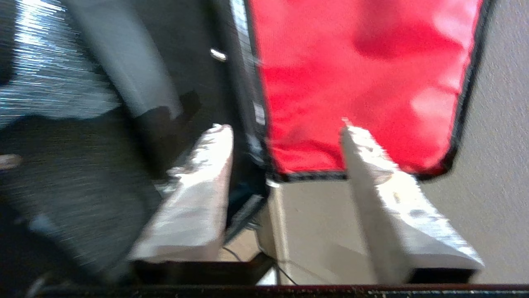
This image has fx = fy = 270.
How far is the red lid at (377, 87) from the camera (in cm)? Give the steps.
Actual size ≈ 18.1 cm
Endpoints: (263, 87), (462, 87)
Size in the image = 462 − 263 = 199 px
Distance from the camera = focal length × actual size ÷ size in the image = 270 × 18.1 ÷ 199 = 24.6 cm
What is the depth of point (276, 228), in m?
0.591
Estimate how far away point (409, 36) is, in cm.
22.3
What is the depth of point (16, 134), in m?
0.153
